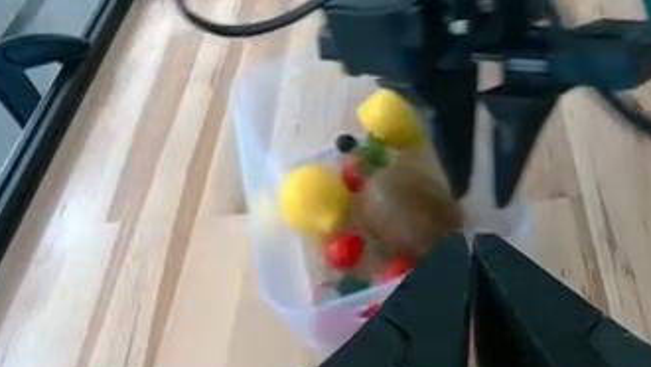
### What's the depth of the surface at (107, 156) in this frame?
20.8 inches

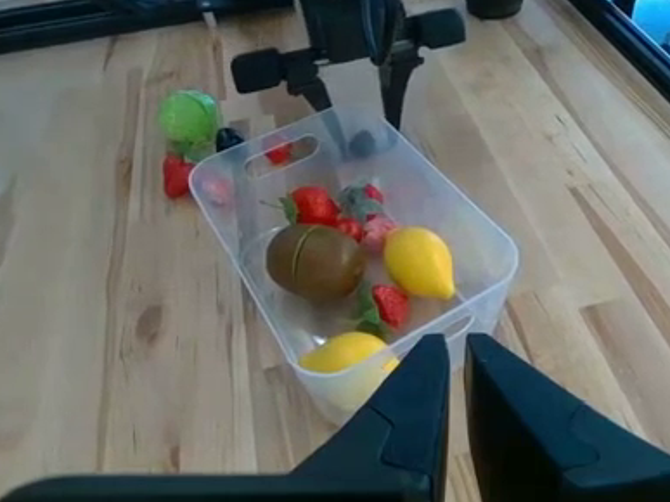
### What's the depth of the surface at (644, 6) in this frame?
87.7 inches

